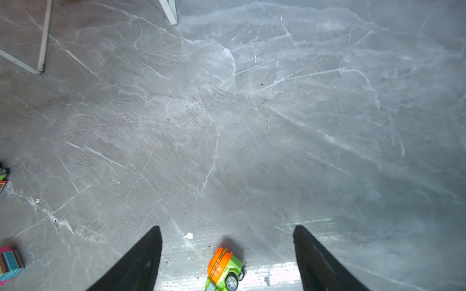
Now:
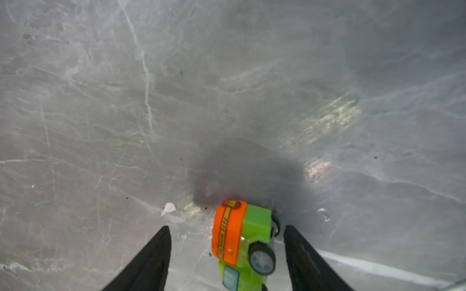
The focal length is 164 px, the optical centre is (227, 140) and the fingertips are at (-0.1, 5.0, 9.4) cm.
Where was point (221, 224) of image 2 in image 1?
[219, 256]
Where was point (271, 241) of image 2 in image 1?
[238, 277]
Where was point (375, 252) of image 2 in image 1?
out of view
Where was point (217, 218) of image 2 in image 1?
[216, 253]
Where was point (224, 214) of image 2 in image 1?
[221, 252]
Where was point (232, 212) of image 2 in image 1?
[226, 253]
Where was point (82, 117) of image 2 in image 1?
[171, 165]
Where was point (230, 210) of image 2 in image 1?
[225, 252]
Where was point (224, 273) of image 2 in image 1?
[208, 285]
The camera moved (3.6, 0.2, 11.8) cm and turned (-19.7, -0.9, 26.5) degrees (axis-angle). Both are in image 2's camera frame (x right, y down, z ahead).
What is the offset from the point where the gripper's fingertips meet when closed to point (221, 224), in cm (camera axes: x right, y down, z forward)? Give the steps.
In image 1: (219, 256)
Lens distortion: small, but non-square pixels can throw off triangulation
Depth by eye ≈ 8.7 cm
Right of the camera ≈ -0.3 cm
Down from the camera ≈ 4.2 cm
From the fingertips = (right, down, depth) − fingertips = (-0.3, 4.2, 8.7) − (-0.1, 5.0, 9.4) = (-0.2, -0.8, -0.7) cm
Is that point where the fingertips would close? maybe
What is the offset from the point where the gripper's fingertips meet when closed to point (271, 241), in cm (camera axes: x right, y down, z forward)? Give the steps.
In image 1: (238, 277)
Lens distortion: small, but non-square pixels can throw off triangulation
Depth by eye ≈ 8.5 cm
Right of the camera ≈ 2.3 cm
Down from the camera ≈ 4.9 cm
From the fingertips = (right, down, depth) − fingertips = (2.3, 4.9, 8.5) − (-0.1, 5.0, 9.4) = (2.4, -0.1, -0.9) cm
Is that point where the fingertips would close? maybe
